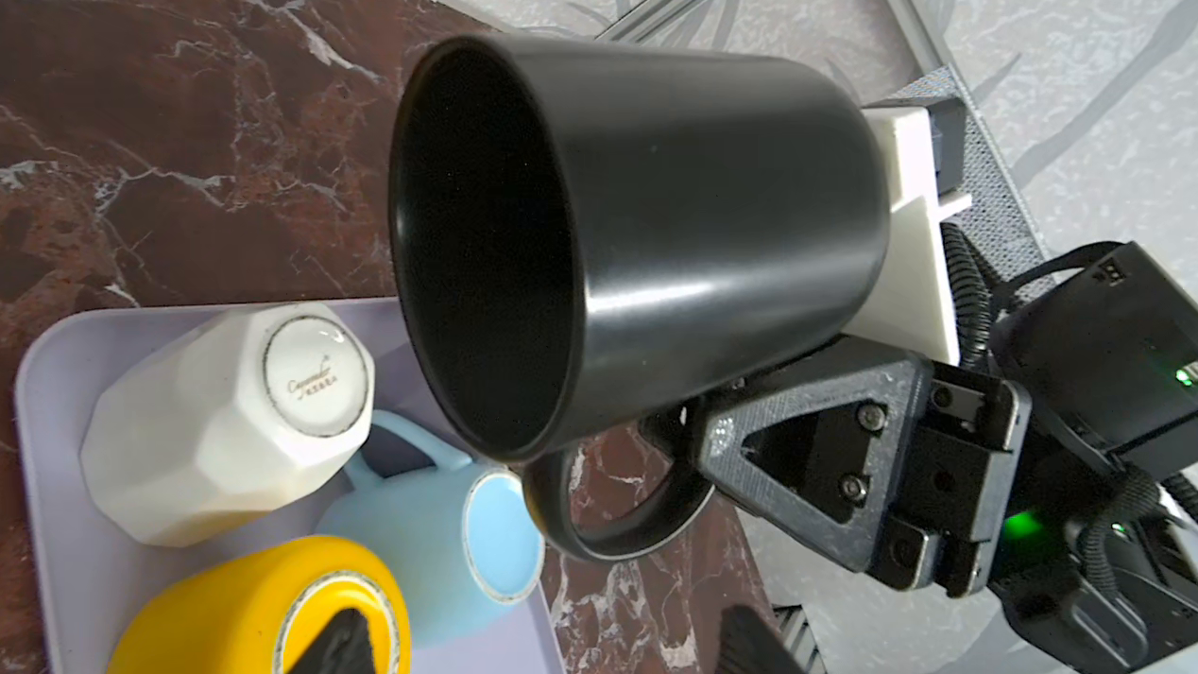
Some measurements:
To sit in the horizontal centre of the image, should the white cup move right or left?
Right.
Compared with the white cup, is the mug farther from the camera or closer to it?
Closer.
For the white cup, the stationary target, which direction must the mug be moved horizontally in the image?
Left.
The mug is the goal: which vertical direction on screen gets the white cup there?
Up.
In terms of width, is the mug larger than 200 millimeters?
No.
